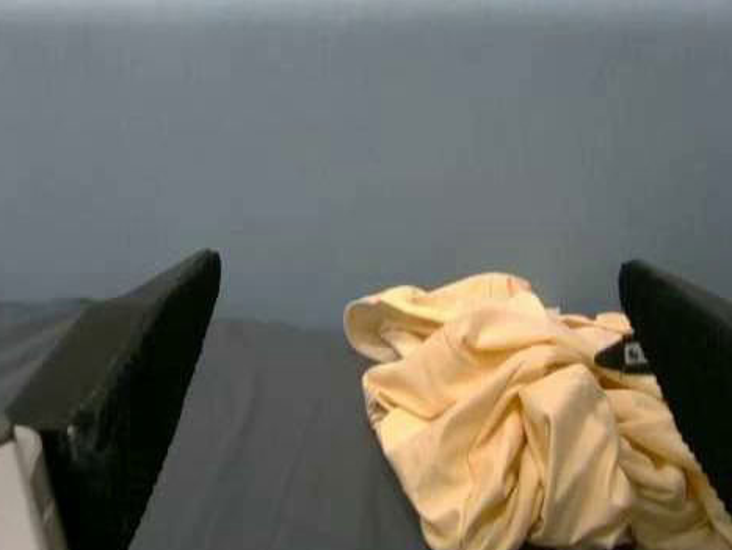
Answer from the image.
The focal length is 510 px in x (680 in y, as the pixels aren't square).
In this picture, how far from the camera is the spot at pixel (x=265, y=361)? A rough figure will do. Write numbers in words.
sixty-four centimetres
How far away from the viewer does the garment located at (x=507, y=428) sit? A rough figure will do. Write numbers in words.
forty centimetres
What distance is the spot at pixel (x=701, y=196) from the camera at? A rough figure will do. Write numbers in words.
sixty-seven centimetres
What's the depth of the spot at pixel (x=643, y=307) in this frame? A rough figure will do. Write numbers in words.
twelve centimetres
